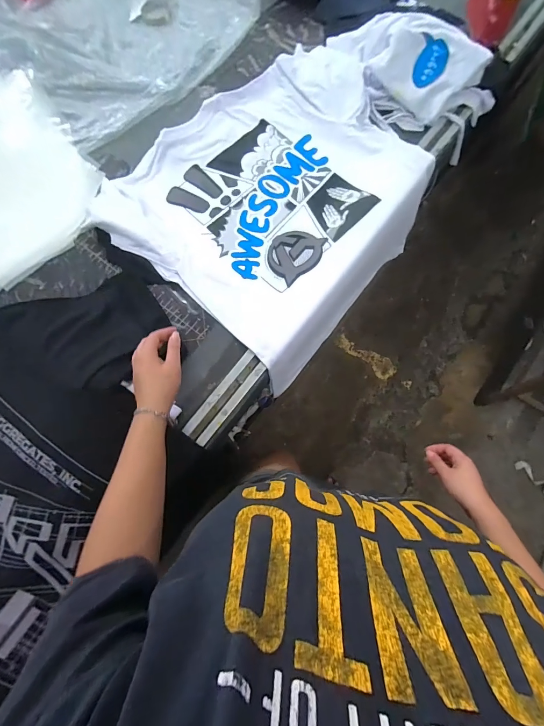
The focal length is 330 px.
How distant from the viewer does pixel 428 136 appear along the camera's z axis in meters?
0.775

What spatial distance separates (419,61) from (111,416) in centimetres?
99.2

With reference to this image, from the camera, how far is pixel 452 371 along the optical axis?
1.500 meters

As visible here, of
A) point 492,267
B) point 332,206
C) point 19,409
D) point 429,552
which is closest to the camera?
point 429,552

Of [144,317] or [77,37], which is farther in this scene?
[77,37]

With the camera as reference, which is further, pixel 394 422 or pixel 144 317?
pixel 394 422

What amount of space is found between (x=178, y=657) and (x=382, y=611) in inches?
4.89

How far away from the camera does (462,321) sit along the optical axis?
5.190 ft

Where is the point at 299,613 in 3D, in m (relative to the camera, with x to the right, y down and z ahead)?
(0.016, 0.149, 0.197)

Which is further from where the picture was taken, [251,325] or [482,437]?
[482,437]

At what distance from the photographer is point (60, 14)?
91.0cm

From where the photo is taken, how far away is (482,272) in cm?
161.0

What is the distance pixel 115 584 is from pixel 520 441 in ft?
5.395

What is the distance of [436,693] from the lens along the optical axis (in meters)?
0.170

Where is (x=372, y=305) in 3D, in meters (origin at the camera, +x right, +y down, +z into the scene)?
(0.469, -0.268, 1.552)

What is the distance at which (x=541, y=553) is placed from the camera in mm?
1343

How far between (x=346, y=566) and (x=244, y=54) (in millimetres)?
1179

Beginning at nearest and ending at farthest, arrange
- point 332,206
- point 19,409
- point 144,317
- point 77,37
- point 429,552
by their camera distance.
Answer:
1. point 429,552
2. point 19,409
3. point 144,317
4. point 332,206
5. point 77,37

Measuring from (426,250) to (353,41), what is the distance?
3.059 feet

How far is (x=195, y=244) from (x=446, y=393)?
4.279 feet

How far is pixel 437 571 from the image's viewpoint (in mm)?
243

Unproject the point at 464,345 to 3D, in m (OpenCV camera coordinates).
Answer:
(0.874, -0.079, 1.503)

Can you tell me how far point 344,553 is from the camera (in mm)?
243
